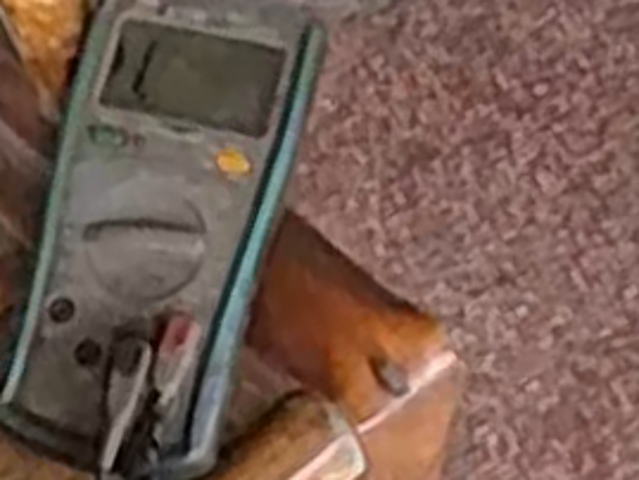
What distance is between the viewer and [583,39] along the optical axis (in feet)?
3.850

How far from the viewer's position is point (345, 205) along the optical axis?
1.067 m

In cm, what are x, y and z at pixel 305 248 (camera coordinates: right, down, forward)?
(-0.5, 0.3, 63.5)

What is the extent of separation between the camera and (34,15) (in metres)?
0.634

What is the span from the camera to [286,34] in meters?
0.626

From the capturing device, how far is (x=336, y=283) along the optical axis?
2.061 ft

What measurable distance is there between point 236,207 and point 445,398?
0.117m

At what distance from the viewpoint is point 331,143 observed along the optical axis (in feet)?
3.589

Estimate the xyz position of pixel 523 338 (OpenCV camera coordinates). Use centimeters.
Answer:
(12.1, 5.9, 102.5)

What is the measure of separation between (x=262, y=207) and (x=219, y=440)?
0.084 meters

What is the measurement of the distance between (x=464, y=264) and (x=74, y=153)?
0.477 meters

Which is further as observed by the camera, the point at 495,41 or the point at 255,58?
the point at 495,41

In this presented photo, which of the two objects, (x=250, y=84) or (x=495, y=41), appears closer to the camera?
(x=250, y=84)

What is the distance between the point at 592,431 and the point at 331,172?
0.757 feet

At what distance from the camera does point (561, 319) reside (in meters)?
1.037

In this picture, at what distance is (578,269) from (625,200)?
0.066 metres

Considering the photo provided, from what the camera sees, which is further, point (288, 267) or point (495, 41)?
point (495, 41)

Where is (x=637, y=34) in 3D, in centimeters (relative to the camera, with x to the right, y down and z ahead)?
(21.6, -14.0, 117.9)

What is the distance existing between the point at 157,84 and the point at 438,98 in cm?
52.0

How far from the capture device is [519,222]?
1075 millimetres

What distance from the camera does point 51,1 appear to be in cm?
63.1
